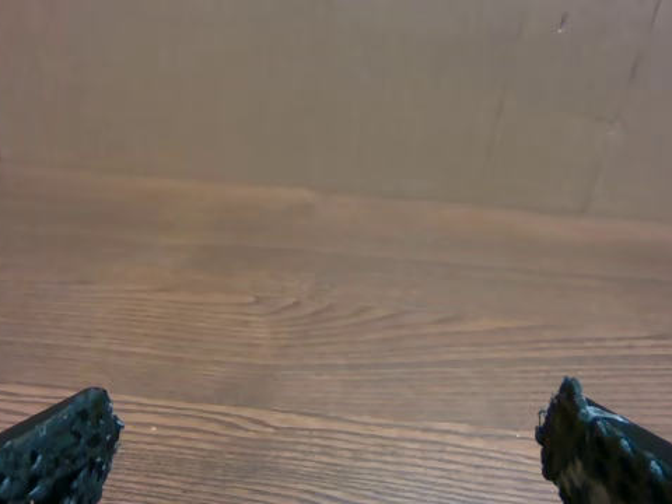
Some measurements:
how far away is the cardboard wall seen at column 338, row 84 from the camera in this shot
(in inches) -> 22.2 inches
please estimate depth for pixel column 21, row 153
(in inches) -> 25.1 inches
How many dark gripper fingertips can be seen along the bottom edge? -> There are two dark gripper fingertips.
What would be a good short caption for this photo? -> Empty wood-grain surface between gripper fingers
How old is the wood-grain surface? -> Can't tell from the photo
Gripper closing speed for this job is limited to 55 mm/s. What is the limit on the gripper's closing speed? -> 55 mm/s
